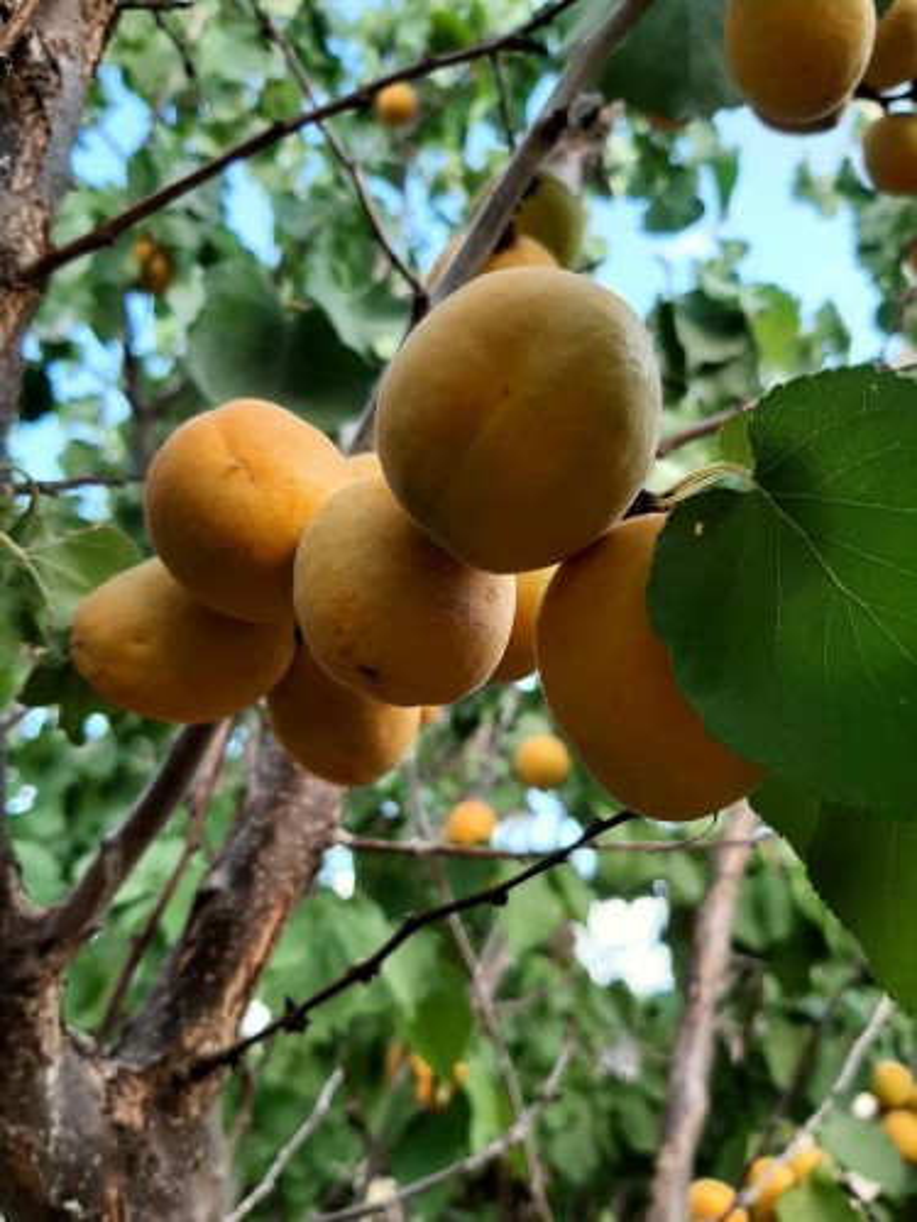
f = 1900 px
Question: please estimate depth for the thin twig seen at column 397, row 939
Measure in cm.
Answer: 42.5

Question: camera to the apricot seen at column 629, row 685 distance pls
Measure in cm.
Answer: 30.5

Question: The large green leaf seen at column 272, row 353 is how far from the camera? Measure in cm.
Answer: 55.6

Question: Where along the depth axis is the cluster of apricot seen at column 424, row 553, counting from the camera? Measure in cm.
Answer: 32.9

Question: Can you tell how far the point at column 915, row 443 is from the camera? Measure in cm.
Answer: 30.4

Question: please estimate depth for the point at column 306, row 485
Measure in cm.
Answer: 35.6

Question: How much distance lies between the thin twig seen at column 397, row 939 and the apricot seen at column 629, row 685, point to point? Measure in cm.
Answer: 14.0

